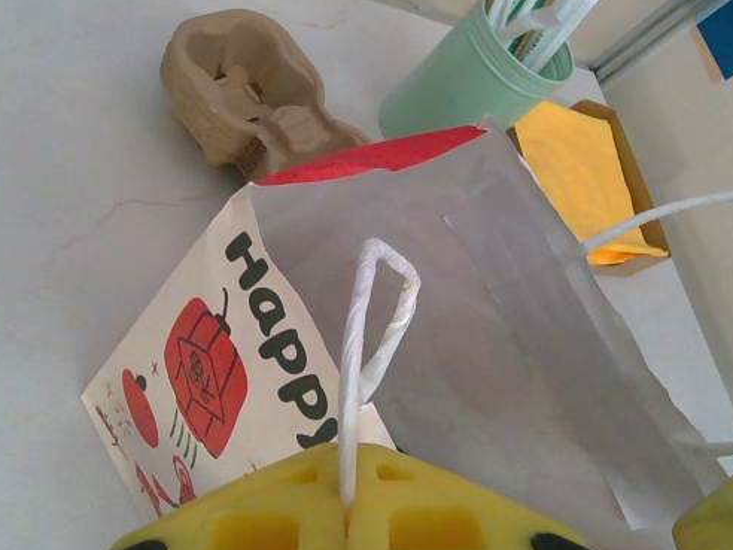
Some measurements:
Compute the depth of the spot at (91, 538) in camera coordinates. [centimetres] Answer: 32 centimetres
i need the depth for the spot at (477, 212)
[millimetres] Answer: 244 millimetres
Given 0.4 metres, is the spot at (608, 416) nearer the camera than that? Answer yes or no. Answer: Yes
